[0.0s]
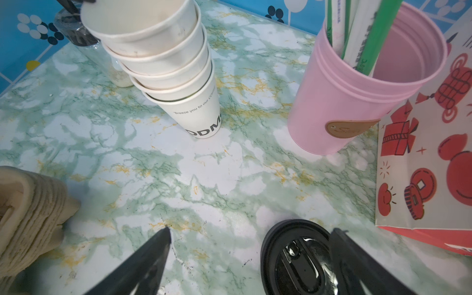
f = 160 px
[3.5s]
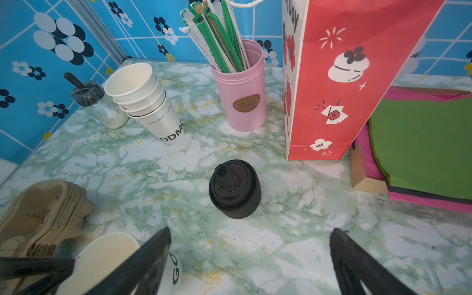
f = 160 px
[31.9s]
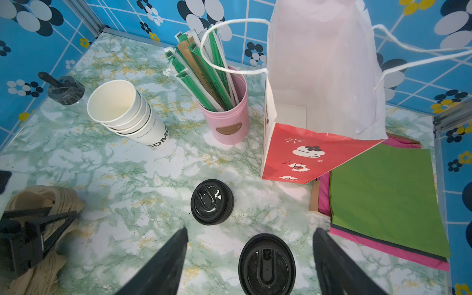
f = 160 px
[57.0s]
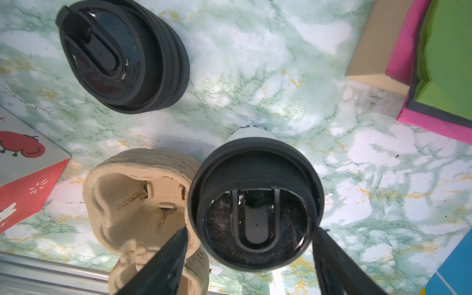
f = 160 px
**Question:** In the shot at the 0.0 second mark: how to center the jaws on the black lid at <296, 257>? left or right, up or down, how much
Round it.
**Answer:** Right by 5 cm; down by 8 cm.

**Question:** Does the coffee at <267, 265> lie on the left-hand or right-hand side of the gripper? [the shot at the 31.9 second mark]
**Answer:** Right.

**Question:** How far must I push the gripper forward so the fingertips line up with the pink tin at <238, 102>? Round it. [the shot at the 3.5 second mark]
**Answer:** 27 cm.

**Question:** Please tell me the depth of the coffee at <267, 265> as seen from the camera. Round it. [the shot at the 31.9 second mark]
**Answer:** 24 cm.

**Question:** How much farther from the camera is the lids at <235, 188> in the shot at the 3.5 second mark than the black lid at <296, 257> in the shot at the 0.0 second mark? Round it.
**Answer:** 11 cm.

